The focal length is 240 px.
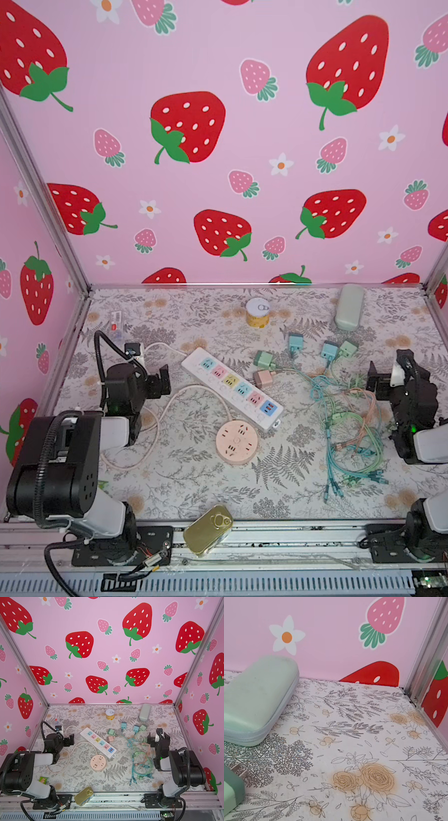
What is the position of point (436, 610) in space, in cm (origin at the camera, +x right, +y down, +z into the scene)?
(17.4, -15.9, 46.8)

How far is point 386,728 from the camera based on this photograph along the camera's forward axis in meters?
0.363

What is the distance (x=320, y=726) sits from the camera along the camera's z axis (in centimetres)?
33.2

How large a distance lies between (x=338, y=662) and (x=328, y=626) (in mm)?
67

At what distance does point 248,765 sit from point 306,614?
0.932 ft

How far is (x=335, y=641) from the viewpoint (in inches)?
18.25

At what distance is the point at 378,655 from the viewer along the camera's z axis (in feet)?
1.625

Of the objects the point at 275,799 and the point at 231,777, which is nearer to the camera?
the point at 231,777

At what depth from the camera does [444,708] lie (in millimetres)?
464

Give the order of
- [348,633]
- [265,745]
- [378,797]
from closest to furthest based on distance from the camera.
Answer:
1. [378,797]
2. [265,745]
3. [348,633]

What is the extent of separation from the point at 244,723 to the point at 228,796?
0.085m

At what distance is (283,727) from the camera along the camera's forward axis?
31.3 cm

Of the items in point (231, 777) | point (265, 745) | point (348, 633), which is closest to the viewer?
point (231, 777)

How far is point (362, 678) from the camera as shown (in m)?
0.513

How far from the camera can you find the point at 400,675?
1.732 feet

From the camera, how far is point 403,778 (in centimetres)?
28.3

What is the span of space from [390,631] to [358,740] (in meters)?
0.240

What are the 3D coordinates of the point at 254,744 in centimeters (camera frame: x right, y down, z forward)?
(-9.4, 3.8, 25.9)

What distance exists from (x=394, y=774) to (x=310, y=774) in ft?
0.336

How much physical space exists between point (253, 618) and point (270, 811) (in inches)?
12.78

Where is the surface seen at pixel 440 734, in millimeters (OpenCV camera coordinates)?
(191, 48, 461)

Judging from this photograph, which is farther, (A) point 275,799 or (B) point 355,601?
(B) point 355,601

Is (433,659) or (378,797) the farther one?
(433,659)
